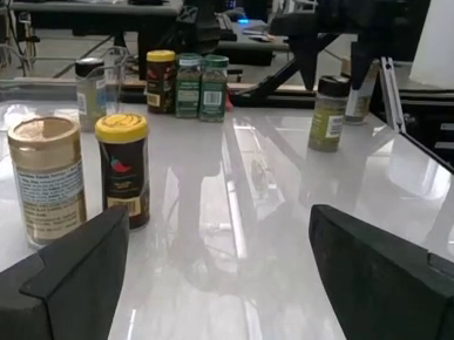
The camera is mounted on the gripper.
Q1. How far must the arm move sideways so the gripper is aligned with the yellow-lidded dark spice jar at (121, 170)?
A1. Approximately 7.0 cm left.

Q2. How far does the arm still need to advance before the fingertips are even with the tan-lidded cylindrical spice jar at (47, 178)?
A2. The tan-lidded cylindrical spice jar at (47, 178) is 19.1 cm ahead.

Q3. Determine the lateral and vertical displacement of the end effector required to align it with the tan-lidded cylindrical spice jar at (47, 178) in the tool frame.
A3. To line the gripper up with the tan-lidded cylindrical spice jar at (47, 178) in its own frame, it should move 12.5 cm left and 7.1 cm down.

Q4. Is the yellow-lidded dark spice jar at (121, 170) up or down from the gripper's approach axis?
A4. To aim directly at the yellow-lidded dark spice jar at (121, 170), the end effector must shift, in its own frame, down.

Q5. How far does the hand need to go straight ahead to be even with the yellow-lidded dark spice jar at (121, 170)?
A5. I'd say 22.6 cm.

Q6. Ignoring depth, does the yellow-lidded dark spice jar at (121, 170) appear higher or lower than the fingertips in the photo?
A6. In the photo, the yellow-lidded dark spice jar at (121, 170) appears higher than the fingertips.

